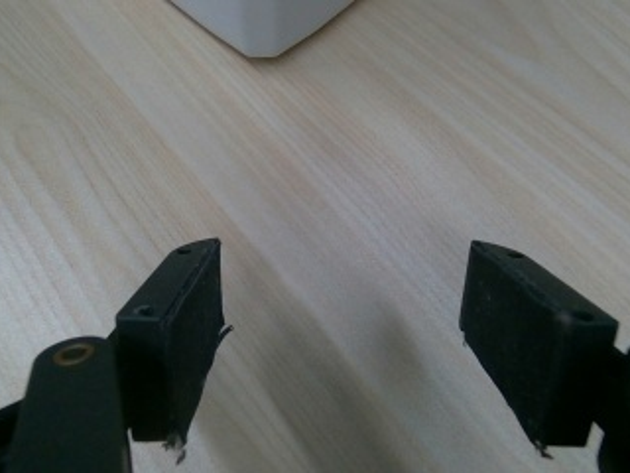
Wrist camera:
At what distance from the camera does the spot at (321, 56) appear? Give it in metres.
0.161 metres

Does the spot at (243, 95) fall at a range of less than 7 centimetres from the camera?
nope

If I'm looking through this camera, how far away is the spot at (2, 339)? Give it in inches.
4.7 inches

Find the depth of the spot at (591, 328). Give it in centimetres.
6.6 centimetres

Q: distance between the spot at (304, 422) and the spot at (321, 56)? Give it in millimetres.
127 millimetres

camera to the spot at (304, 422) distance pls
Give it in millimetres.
118 millimetres

